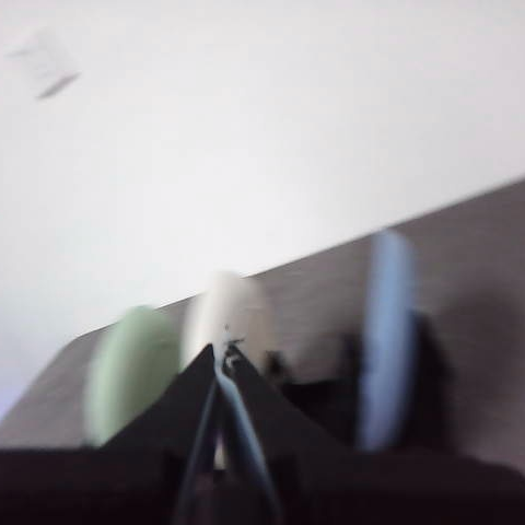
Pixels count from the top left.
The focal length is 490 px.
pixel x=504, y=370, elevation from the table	0.0 inches
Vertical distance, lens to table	14.5 inches
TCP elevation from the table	11.9 inches
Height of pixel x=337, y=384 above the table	0.6 inches
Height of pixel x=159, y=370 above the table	4.3 inches
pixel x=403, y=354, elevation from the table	4.6 inches
